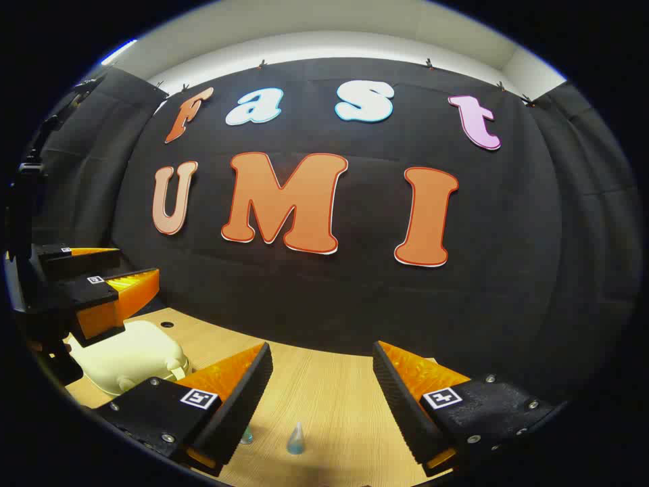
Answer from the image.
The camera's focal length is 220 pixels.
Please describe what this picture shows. A fisheye view shows black and orange gripper fingers over a light wooden table, with a pale rounded bag-like object at the left, small bluish objects on the table, and a black curtain bearing the colourful letters "Fast UMI" behind.
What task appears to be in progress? Possibly picking up small tabletop objects
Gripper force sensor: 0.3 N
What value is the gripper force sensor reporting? The gripper force sensor is reporting 0.3 N.
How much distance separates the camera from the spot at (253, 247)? Maybe 633 mm.
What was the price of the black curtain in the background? The price of the curtain cannot be determined from the photo.
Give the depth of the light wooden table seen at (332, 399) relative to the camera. About 416 mm.
